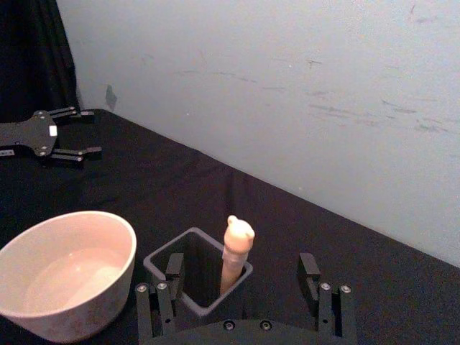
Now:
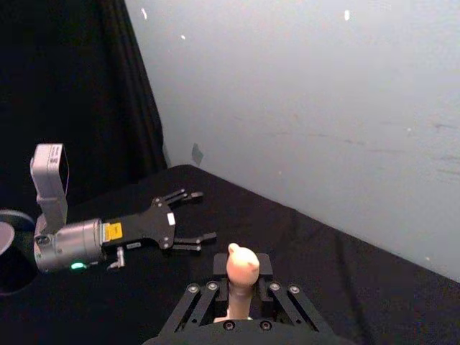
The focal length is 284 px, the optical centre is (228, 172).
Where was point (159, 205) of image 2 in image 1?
[42, 117]
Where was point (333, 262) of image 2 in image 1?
[221, 192]
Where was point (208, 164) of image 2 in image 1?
[122, 108]
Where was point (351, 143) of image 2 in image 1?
[246, 81]
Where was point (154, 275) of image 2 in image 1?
[38, 200]
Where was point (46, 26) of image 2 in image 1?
out of view
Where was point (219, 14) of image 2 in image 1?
out of view
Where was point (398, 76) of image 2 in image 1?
[283, 13]
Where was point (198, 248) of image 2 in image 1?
[79, 159]
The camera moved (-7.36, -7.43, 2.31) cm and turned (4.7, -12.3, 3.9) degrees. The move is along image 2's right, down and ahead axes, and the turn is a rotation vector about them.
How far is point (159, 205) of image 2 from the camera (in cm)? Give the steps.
Match in image 1: (42, 117)
Lens distortion: small
Without the rotation = (42, 117) rotated by (-4.7, 12.3, -3.9) degrees = (119, 155)
Parallax in y = 155 − 205 = -50 px
Pixels from centre = 155 − 172 = -17 px
Depth = (focal length × move down − pixels from centre × move ahead) / parallax = (284 × (-7.43) − (-17) × 2.31) / (-50) = (-2110.12 − (-39.27)) / (-50) = -2070.85 / (-50) = 41.4 cm
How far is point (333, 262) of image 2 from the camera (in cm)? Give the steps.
Match in image 1: (221, 192)
Lens distortion: small
Without the rotation = (221, 192) rotated by (-4.7, 12.3, -3.9) degrees = (285, 215)
Parallax in x = 285 − 333 = -48 px
Pixels from centre = 285 − 228 = 57 px
Depth = (focal length × move right − pixels from centre × move ahead) / parallax = (284 × (-7.36) − 57 × 2.31) / (-48) = (-2090.24 − 131.67) / (-48) = -2221.91 / (-48) = 46.3 cm
